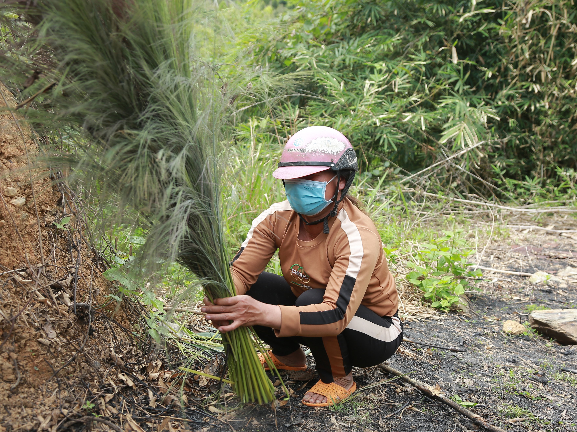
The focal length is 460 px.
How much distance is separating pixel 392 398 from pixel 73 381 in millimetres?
1373

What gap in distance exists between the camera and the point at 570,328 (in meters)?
2.95

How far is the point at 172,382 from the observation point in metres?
2.00

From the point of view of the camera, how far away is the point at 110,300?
198cm

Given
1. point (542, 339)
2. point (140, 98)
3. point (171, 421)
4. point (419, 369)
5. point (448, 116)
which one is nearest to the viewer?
point (140, 98)

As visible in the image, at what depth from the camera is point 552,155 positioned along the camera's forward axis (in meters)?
6.22

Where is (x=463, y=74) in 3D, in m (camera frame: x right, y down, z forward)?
(2.26, -1.84, 5.93)

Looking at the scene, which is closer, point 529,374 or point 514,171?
point 529,374

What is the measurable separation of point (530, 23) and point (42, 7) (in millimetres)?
6168

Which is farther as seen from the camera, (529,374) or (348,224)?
(529,374)

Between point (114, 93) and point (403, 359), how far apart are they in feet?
6.54

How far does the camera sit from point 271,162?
404 cm

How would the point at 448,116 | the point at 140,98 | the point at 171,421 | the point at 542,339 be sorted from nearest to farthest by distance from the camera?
1. the point at 140,98
2. the point at 171,421
3. the point at 542,339
4. the point at 448,116

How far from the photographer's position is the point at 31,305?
5.49ft

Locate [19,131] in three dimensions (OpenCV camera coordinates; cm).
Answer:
(-102, -32, 178)

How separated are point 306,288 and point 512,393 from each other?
116 centimetres

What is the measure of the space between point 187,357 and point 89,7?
1546 millimetres

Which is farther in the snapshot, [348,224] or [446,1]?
[446,1]

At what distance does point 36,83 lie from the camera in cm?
138

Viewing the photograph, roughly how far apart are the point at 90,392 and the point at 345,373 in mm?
1064

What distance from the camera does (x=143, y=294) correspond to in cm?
210

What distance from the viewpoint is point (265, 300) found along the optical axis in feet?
7.27

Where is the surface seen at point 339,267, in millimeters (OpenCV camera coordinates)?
(208, 212, 1874)
